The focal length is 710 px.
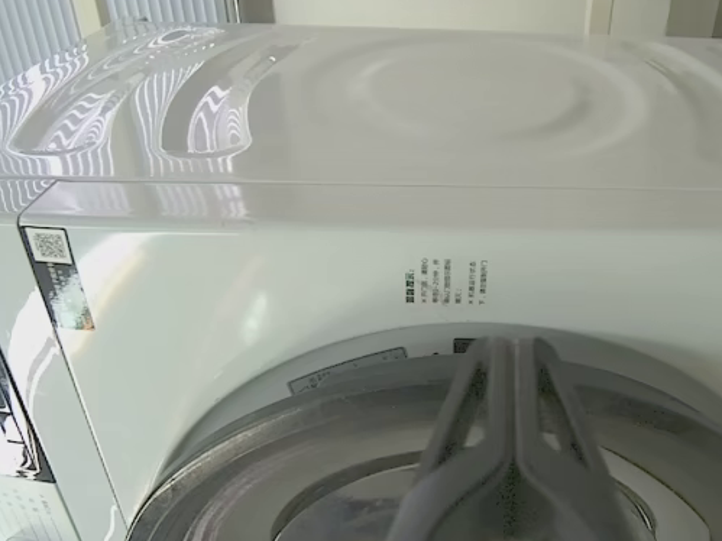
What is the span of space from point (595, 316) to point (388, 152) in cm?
15.9

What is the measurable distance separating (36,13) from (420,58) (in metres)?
0.842

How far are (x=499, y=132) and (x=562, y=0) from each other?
69.4 cm

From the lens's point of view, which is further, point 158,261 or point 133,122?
point 133,122

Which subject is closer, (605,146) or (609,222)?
(609,222)

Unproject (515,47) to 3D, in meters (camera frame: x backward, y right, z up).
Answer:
(-0.596, 0.135, 0.196)

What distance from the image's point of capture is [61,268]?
403 millimetres

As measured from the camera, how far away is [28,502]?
520 millimetres

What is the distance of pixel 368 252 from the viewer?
1.216 feet

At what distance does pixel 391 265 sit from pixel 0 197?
0.213m

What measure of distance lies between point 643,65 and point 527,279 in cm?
29.3

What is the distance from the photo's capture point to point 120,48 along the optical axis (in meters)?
0.623

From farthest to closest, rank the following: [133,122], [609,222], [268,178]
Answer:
[133,122], [268,178], [609,222]

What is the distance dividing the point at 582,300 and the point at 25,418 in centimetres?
34.5

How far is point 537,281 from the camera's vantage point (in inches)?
14.37

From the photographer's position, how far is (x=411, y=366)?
14.73 inches

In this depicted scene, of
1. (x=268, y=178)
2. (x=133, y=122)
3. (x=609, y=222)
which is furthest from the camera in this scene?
(x=133, y=122)

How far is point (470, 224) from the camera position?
359 millimetres

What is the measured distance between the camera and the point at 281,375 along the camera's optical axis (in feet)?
1.352

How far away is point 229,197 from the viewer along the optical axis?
0.399m

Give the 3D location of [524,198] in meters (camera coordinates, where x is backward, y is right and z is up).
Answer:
(-0.375, 0.089, 0.039)

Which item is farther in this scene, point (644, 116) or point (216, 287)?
point (644, 116)

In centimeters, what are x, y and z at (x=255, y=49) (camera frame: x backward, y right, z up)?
(-60.5, -8.6, 18.5)
